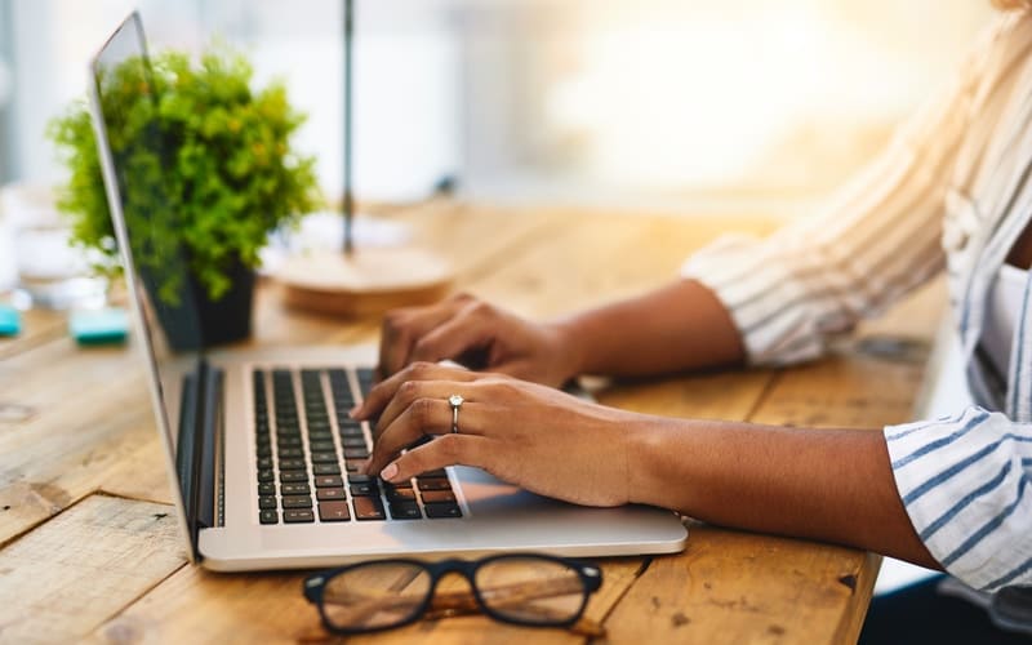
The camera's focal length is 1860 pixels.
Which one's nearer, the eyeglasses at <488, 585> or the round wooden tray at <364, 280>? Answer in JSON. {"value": "eyeglasses"}
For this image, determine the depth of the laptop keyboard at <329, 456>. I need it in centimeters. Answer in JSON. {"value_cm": 101.2}
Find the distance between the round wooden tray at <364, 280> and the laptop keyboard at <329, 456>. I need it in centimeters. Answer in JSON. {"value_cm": 34.6}
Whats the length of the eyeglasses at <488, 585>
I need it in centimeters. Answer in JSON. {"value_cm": 13.8}
